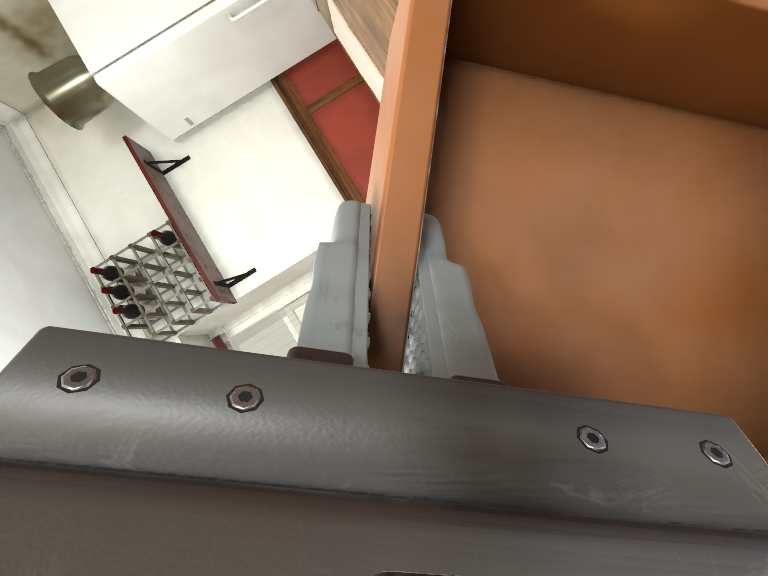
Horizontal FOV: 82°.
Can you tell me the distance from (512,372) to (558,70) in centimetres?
12.6

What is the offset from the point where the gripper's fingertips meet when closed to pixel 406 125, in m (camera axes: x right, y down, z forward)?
(0.006, -0.025, -0.033)

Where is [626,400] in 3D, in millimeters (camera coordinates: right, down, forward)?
(101, 47, 182)

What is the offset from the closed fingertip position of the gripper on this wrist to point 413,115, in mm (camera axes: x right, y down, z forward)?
(8, -28, -33)

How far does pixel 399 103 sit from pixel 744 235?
178 mm

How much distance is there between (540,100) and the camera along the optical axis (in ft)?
0.620

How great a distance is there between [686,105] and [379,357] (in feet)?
0.607

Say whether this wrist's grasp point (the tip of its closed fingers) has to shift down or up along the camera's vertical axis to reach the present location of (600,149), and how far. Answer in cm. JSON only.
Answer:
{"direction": "up", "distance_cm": 4.1}

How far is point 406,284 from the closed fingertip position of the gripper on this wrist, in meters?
0.042

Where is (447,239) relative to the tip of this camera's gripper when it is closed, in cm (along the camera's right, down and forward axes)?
(2.5, -0.1, 2.6)

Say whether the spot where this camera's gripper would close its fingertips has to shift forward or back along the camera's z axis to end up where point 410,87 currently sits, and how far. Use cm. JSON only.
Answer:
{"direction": "back", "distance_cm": 3.2}

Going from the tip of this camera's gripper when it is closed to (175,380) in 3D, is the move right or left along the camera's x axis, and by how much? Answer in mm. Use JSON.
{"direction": "left", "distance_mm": 28}

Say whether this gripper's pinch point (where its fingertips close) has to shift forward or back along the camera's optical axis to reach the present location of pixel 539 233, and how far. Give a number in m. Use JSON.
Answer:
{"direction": "forward", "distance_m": 0.032}

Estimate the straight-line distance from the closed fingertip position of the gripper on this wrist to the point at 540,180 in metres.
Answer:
0.079

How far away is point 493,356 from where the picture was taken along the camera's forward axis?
176mm

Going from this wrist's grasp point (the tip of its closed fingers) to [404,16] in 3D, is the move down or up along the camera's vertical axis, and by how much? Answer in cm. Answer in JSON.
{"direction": "up", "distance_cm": 6.3}

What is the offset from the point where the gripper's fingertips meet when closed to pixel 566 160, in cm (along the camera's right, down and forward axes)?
(7.8, -3.6, 3.7)

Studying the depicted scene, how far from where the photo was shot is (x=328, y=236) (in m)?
2.228

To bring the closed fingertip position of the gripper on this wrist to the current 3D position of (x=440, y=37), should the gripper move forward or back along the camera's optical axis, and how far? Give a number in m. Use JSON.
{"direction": "back", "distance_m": 0.030}

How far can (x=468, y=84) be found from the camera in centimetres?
18.5
